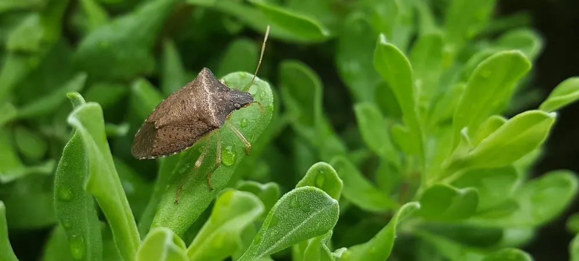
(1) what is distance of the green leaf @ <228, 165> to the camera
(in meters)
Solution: Close to 0.069 m.
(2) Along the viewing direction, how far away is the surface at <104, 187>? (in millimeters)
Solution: About 59 mm.
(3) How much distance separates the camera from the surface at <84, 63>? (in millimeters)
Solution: It's about 88 mm away.
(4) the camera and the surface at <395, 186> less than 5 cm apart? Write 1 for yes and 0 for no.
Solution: 0
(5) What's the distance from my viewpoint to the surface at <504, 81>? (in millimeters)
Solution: The depth is 71 mm.
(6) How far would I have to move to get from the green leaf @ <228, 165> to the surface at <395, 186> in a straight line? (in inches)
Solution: 1.0 in
